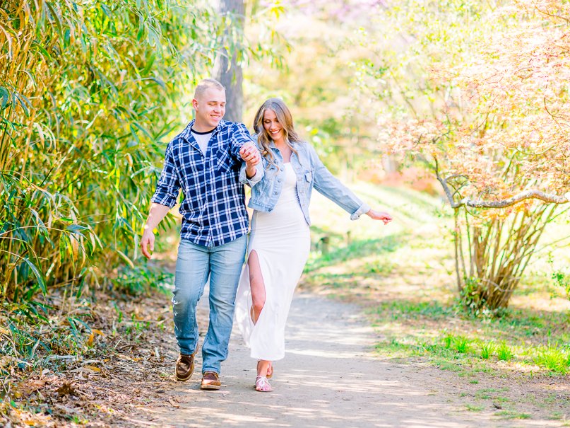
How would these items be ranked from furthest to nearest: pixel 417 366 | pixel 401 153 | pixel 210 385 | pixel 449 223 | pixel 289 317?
pixel 449 223 → pixel 289 317 → pixel 401 153 → pixel 417 366 → pixel 210 385

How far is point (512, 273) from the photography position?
12826 mm

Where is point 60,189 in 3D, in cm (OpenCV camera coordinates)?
(-180, -20, 1010)

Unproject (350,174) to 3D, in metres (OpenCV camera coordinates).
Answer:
(2.29, -1.38, 43.88)

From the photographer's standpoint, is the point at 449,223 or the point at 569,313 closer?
the point at 569,313

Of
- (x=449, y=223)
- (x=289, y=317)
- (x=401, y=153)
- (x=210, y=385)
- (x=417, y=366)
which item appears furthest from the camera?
(x=449, y=223)

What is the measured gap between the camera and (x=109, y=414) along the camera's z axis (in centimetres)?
626

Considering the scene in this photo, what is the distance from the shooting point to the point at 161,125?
16.5 m

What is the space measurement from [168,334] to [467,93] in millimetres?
3406

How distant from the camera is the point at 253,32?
30.5 meters

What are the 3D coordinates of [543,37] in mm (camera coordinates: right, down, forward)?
(1547, -1053, 7539)

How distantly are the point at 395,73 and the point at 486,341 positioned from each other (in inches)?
131

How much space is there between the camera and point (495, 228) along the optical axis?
13.3m

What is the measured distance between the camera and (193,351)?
7.65 metres

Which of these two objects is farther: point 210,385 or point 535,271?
point 535,271

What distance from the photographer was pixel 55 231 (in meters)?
10.2

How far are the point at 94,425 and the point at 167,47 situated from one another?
5.11 meters

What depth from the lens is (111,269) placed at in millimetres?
13347

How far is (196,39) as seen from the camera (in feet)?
38.0

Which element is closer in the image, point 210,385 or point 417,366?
point 210,385

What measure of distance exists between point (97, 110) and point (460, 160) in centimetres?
313

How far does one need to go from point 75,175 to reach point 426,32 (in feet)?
11.6

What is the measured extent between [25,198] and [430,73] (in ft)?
12.0
